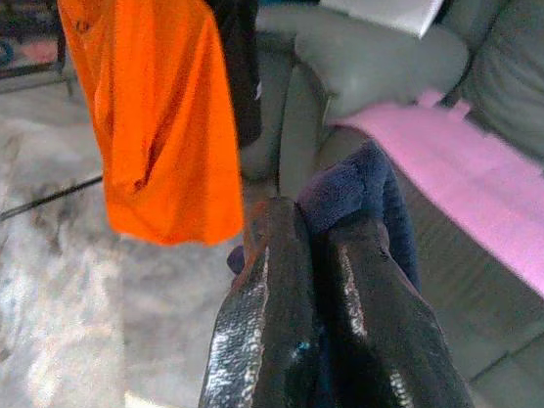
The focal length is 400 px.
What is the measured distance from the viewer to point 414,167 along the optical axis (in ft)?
2.49

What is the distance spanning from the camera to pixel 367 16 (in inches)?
41.40

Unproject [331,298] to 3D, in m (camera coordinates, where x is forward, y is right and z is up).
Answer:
(0.068, 0.010, -0.016)

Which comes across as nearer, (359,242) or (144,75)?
(359,242)

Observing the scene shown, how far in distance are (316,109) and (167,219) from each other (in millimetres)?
411

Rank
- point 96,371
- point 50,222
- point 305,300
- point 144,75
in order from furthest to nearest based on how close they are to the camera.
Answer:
point 50,222
point 96,371
point 144,75
point 305,300

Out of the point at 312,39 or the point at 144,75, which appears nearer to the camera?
the point at 144,75

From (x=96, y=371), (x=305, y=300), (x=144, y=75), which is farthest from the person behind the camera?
(x=96, y=371)

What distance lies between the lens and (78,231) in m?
1.04

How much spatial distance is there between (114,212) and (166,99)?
0.28 m

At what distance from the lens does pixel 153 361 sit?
2.718 feet

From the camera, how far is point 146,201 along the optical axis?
78.4 centimetres

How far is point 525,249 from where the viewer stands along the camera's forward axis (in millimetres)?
678

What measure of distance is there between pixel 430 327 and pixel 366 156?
1.72 inches

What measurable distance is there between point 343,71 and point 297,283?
0.85 metres

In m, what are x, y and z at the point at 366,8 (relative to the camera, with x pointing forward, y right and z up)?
(1.038, 0.250, 0.519)

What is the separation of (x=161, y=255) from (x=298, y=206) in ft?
3.23

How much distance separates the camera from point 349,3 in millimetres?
1046

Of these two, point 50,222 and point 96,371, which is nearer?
point 96,371

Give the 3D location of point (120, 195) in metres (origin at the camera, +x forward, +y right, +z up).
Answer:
(0.773, -0.291, 0.017)

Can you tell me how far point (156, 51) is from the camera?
63.1 centimetres

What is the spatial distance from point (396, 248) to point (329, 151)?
2.609 feet

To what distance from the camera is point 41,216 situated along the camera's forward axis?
3.467ft
